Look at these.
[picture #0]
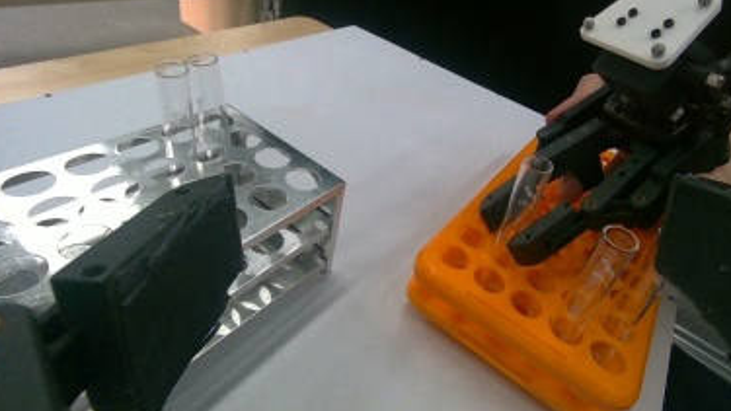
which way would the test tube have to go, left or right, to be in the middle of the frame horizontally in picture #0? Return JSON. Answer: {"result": "left"}
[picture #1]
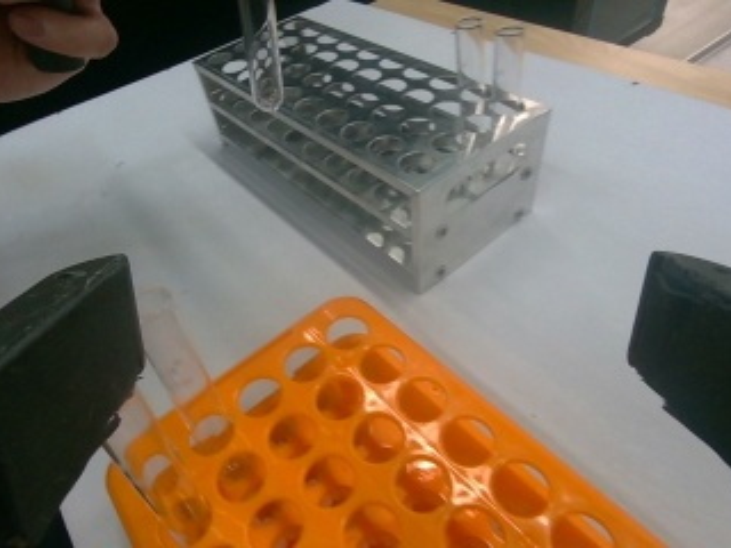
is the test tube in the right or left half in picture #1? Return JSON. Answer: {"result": "left"}
